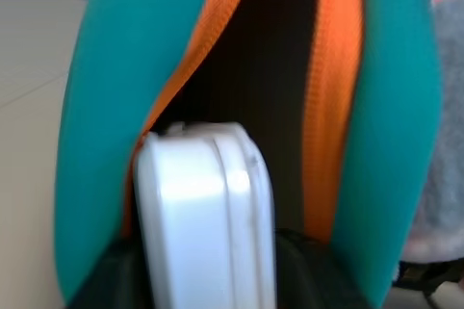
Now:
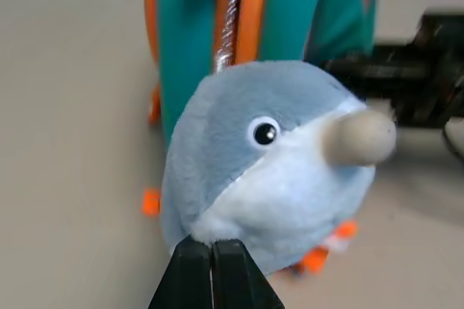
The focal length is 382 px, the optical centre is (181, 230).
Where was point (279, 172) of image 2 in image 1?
out of view
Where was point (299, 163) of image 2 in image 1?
out of view
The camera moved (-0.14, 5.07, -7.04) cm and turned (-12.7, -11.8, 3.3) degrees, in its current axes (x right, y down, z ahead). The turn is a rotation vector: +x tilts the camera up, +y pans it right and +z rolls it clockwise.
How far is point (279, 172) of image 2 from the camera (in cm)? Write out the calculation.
Match in image 1: out of view, so can't triangulate
Depth by eye: about 11.9 cm
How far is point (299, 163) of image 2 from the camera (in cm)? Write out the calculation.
Match in image 1: out of view, so can't triangulate
Depth by eye: about 11.8 cm
